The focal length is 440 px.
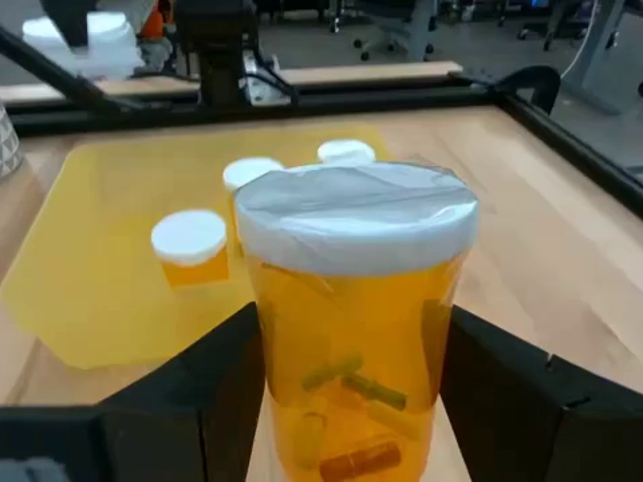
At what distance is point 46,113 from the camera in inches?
20.14

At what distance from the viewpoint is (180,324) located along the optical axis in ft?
0.797

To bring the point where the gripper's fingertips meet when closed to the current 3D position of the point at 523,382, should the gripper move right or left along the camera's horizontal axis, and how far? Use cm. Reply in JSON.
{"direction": "right", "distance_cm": 2.5}

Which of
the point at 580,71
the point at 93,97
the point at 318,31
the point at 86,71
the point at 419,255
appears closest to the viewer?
the point at 419,255

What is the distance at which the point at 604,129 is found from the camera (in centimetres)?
253.6

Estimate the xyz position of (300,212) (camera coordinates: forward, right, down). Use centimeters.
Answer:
(7.0, -0.3, -0.5)

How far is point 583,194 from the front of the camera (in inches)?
16.75

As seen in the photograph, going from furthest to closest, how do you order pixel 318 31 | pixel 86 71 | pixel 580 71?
pixel 318 31 → pixel 580 71 → pixel 86 71

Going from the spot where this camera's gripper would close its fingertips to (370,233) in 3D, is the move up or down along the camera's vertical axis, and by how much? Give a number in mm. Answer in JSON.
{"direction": "up", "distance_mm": 20}

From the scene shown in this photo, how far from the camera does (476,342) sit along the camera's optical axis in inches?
3.20

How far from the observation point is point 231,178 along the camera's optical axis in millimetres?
303

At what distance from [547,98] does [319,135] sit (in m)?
0.396

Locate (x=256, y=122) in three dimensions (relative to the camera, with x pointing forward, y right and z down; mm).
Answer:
(537, -82, -148)

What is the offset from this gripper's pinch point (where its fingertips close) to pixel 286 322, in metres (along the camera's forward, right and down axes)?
(-0.032, -0.012, -0.004)

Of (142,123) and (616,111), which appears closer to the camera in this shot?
(142,123)

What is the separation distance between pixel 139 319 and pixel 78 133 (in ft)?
1.236

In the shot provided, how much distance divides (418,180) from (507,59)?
3902mm

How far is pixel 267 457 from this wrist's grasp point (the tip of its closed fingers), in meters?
0.152

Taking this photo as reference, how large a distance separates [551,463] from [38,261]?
0.906 ft

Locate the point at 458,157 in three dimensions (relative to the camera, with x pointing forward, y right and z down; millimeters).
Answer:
(479, 149, -91)

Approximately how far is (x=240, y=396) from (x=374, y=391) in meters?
0.025

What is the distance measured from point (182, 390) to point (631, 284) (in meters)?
0.367

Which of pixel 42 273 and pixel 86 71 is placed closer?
pixel 42 273

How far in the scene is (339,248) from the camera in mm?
65

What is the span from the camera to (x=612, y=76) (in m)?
3.118

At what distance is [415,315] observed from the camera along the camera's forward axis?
0.244ft

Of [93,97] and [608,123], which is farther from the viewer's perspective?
[608,123]
